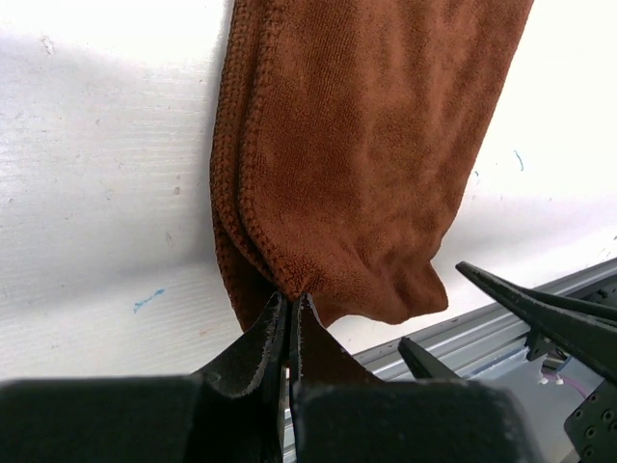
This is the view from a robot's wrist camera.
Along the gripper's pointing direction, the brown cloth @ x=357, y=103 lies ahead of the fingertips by 7.3 centimetres.
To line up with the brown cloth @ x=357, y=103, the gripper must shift right.
